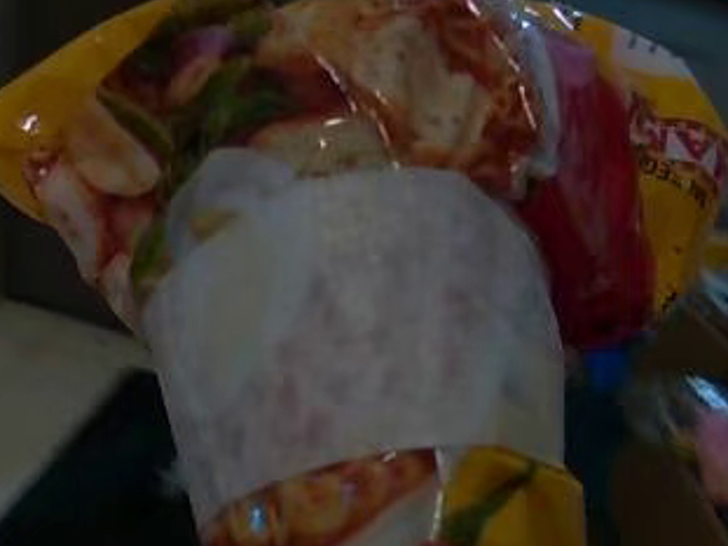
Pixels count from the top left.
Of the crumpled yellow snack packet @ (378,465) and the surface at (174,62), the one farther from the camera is the surface at (174,62).
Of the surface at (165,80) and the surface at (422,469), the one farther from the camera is the surface at (165,80).
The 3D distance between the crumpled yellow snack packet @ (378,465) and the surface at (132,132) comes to 4.0 cm.
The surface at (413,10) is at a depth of 7.9 cm.
